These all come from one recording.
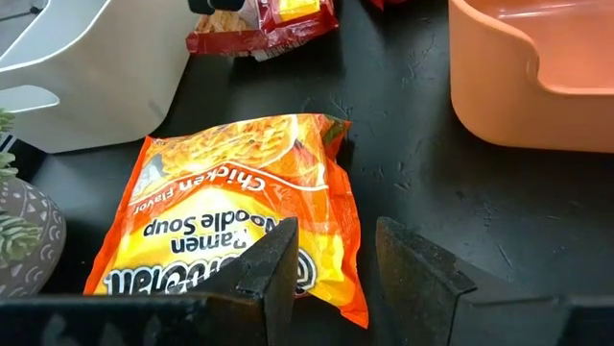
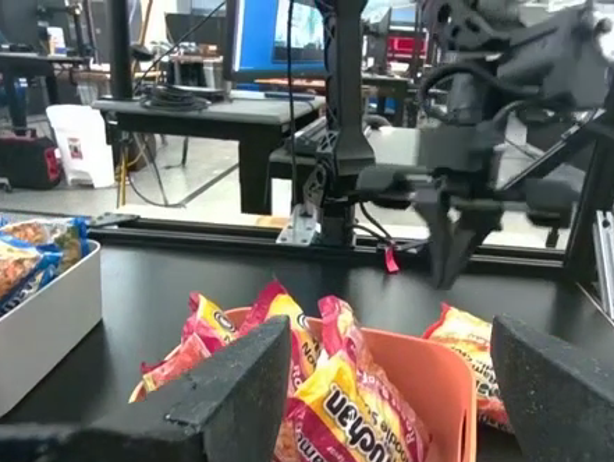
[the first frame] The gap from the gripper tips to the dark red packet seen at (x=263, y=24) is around 18.0 cm.
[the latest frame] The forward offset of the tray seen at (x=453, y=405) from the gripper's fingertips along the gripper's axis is 17.5 cm.
